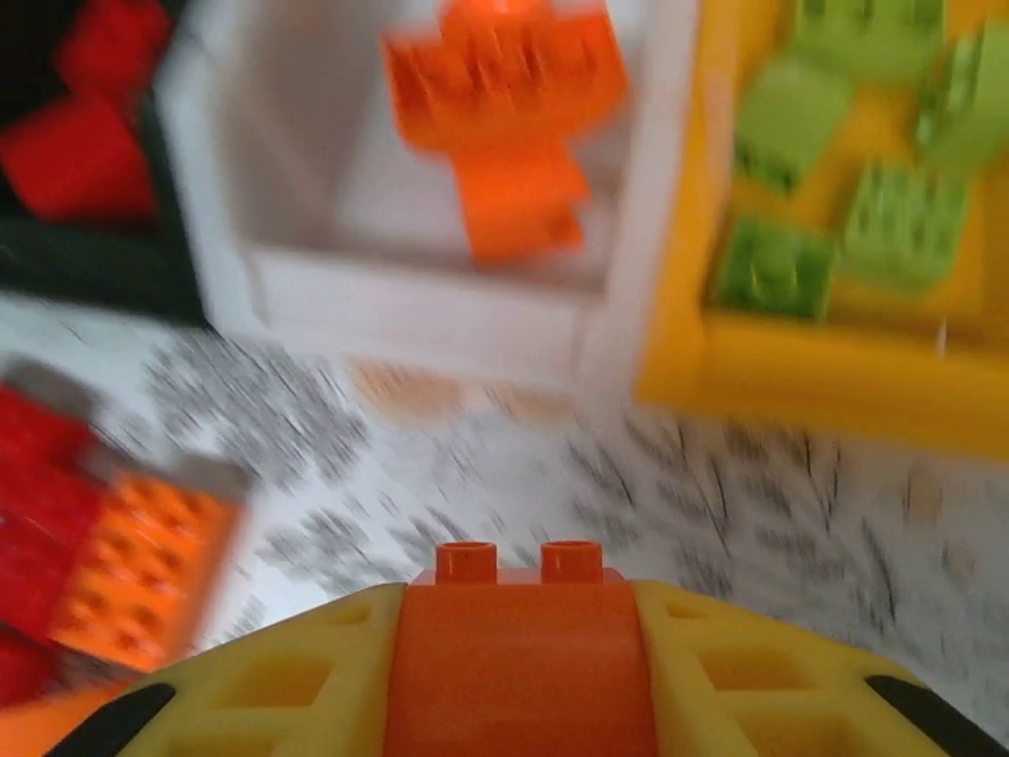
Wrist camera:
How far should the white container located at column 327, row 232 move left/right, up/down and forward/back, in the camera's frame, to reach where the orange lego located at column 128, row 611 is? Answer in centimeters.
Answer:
4.2 left; 11.4 down; 4.5 back
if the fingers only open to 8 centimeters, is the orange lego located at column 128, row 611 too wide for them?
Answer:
No.
